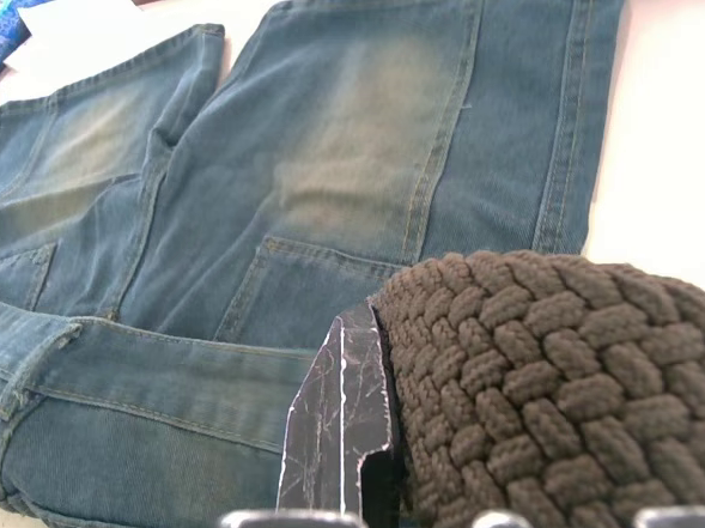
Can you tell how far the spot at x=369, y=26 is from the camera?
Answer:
around 332 millimetres
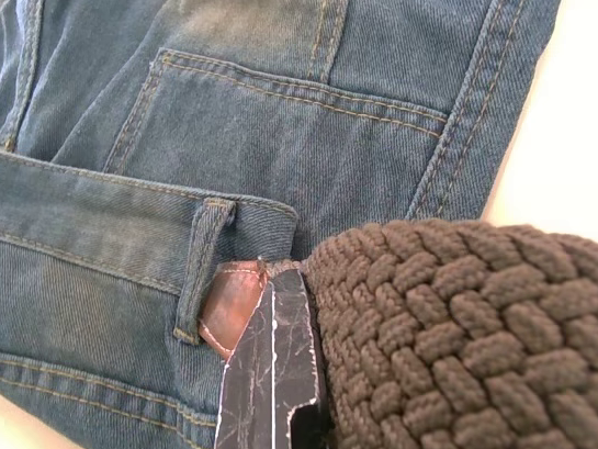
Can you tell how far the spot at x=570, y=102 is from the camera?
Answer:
around 145 millimetres
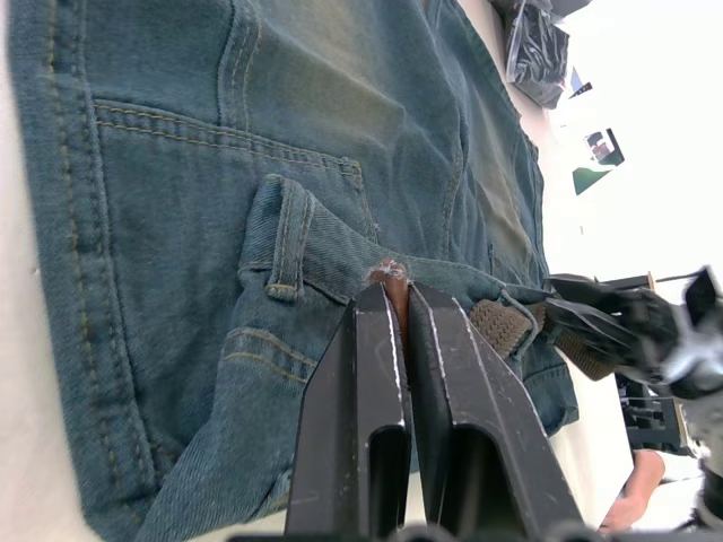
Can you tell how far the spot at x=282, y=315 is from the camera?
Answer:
around 161 millimetres
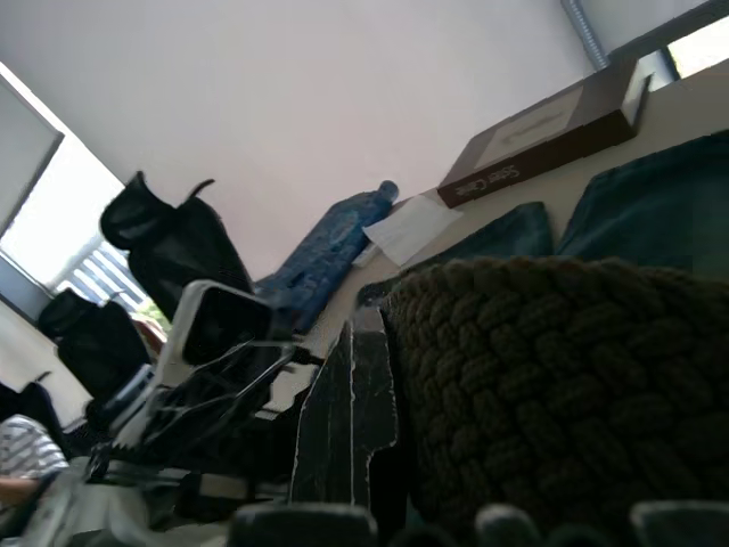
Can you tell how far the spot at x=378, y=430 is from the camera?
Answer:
around 65 millimetres
